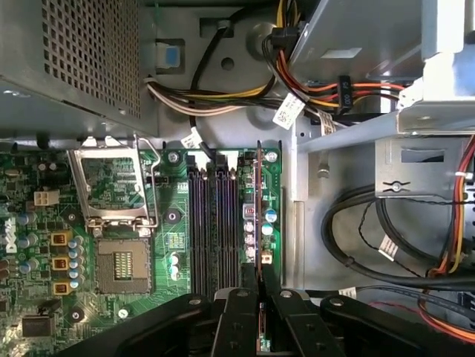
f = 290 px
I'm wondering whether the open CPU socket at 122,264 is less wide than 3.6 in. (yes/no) yes
